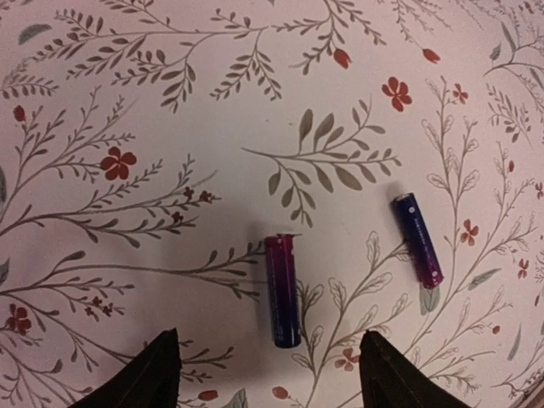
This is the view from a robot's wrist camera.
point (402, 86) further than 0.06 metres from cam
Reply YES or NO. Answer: YES
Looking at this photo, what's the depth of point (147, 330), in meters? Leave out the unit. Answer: 0.101
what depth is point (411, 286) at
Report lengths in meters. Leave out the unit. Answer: 0.118
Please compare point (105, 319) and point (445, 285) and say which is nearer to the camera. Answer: point (105, 319)
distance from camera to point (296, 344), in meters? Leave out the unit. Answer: 0.100
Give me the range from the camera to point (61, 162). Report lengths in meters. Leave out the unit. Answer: 0.100
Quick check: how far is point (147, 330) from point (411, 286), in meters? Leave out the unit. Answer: 0.116
